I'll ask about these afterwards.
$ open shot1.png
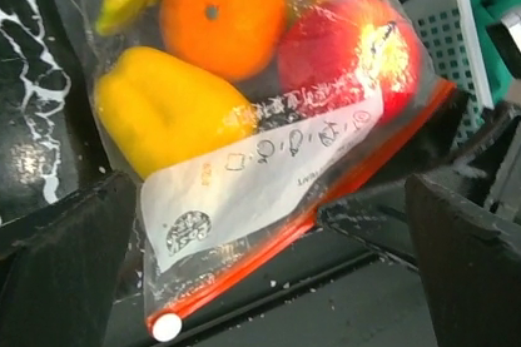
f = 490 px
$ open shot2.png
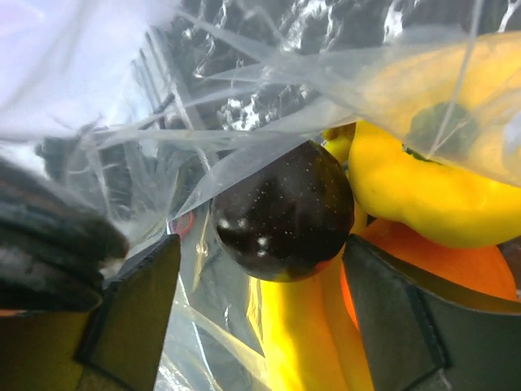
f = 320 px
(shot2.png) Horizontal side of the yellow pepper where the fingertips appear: left
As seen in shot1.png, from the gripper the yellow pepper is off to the left.
